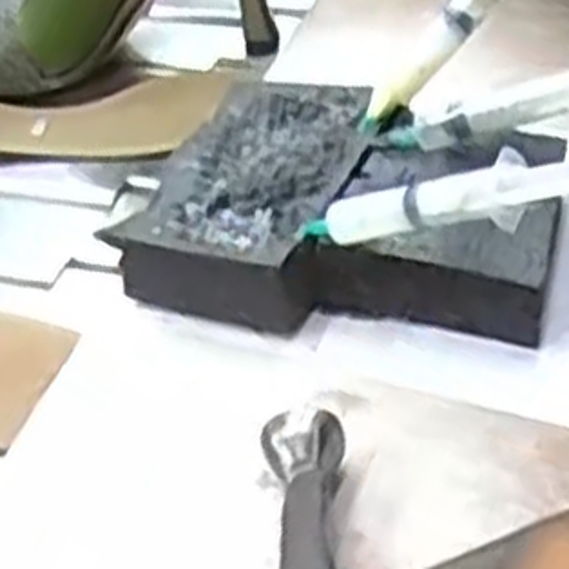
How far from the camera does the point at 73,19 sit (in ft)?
2.44

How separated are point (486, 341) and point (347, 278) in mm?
58

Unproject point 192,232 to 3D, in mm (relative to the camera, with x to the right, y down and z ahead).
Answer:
(-36, -20, 513)

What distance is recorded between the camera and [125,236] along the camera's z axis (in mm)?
514

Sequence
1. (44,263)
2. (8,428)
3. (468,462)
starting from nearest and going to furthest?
(468,462) < (8,428) < (44,263)

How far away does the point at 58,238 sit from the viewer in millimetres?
709

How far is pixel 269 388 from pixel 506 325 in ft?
0.30

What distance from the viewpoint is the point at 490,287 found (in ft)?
1.56

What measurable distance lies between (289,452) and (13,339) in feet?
0.71

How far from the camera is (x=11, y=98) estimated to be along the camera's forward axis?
761 millimetres

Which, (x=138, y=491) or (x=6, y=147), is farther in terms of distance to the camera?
(x=6, y=147)

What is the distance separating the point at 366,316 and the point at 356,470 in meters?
0.07

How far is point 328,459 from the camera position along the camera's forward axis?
433mm

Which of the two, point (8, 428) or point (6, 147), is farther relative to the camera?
point (6, 147)

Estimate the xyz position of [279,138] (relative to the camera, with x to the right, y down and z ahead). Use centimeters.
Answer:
(-0.2, -6.3, 56.0)

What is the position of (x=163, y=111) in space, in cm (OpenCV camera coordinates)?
(-6.8, -9.8, 73.5)

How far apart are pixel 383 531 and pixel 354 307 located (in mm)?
105

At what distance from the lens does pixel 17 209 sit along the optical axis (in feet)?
2.38

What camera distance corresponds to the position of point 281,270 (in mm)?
487

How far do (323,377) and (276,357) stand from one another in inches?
0.86

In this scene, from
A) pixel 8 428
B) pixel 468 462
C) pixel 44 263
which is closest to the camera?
pixel 468 462

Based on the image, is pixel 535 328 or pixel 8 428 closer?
pixel 535 328

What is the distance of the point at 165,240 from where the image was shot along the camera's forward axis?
0.51m
